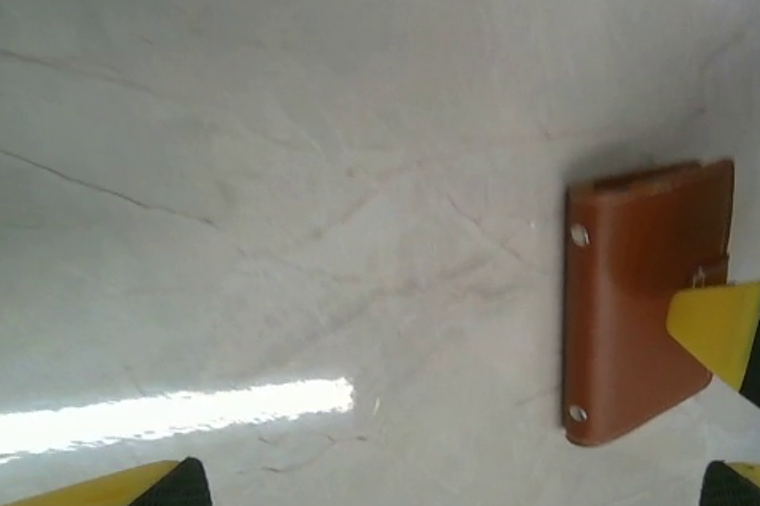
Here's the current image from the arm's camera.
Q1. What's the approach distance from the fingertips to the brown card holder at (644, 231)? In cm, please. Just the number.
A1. 14

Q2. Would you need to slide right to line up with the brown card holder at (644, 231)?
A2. yep

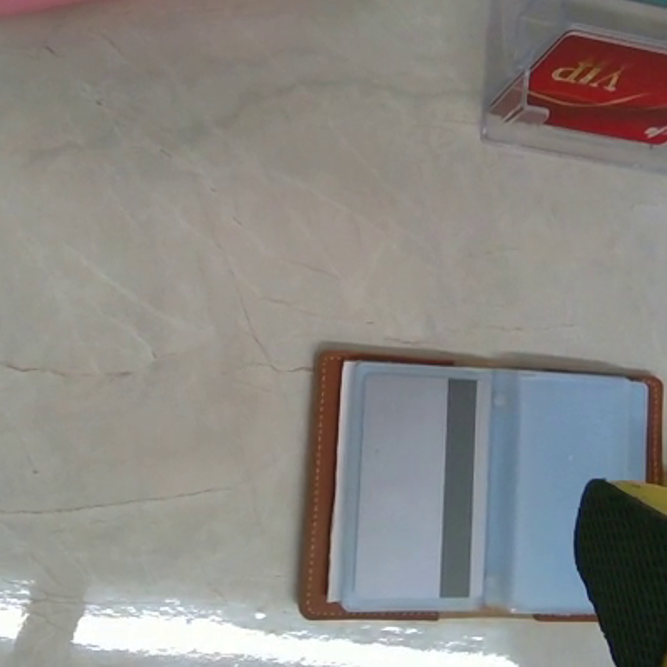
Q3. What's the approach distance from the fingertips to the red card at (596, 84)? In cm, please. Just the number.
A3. 20

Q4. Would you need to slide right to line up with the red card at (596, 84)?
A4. yep

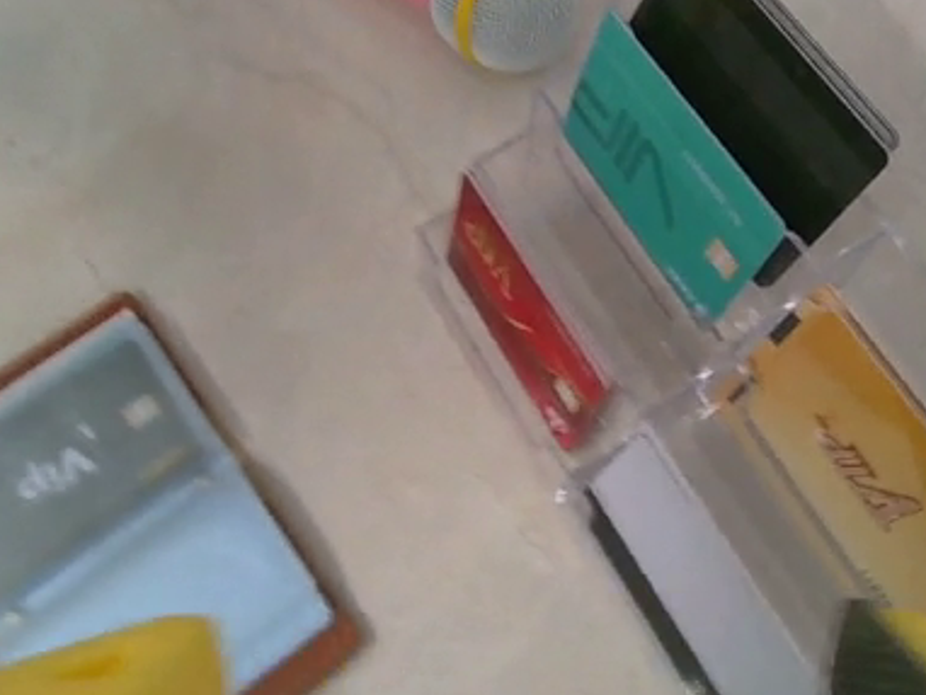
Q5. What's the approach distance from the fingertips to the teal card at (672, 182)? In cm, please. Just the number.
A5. 20

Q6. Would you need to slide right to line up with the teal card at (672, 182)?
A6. yep

